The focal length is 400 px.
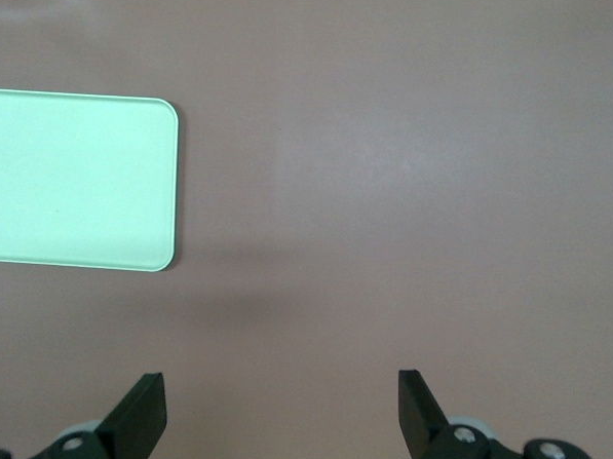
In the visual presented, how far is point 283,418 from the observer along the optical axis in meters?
0.644

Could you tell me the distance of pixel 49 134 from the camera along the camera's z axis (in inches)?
24.13

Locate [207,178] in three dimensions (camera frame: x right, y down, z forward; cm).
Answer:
(-15.2, -7.9, 61.5)

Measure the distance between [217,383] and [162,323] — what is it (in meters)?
0.131

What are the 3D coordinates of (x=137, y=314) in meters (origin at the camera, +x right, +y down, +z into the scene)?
(-0.273, 0.137, 0.637)

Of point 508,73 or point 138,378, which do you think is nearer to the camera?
point 508,73

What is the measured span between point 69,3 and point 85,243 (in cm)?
36.5

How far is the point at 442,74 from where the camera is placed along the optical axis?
591 mm

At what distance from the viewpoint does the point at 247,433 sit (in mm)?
648

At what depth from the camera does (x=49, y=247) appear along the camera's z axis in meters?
0.629

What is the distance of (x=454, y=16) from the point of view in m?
0.584

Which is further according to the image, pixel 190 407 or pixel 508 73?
pixel 190 407

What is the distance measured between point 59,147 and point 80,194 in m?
0.079

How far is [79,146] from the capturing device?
61.4 cm

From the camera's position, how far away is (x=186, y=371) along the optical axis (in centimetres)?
64.2

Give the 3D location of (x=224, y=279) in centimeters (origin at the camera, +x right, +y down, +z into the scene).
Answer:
(-13.0, 7.9, 62.8)

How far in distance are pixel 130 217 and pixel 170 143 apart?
0.132 meters

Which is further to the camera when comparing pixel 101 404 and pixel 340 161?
pixel 101 404

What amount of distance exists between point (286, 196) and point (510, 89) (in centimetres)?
37.2

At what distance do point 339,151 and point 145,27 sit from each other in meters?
0.348

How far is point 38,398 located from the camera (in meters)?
0.653
